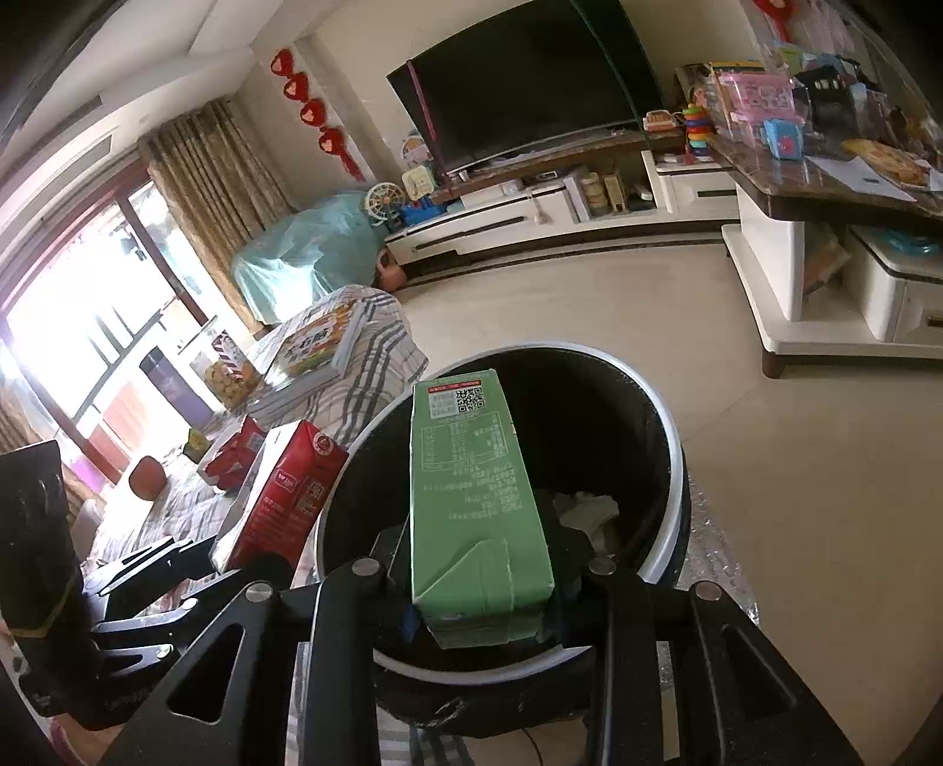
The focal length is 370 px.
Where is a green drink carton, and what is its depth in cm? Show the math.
Pixel: (474, 507)
Opposite edges: (409, 523), (534, 500)
Apparent size = √((534 - 409)² + (523 - 500)²) = 127 px
Actual size ≈ 3.2 cm
Depth = focal length × actual size / apparent size = 370 × 3.2 / 127 = 9.3 cm
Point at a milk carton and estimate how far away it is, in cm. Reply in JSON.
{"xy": [283, 489], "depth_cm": 14.8}
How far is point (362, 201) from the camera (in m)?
1.874
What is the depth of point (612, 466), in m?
0.233
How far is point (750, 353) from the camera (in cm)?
72.7
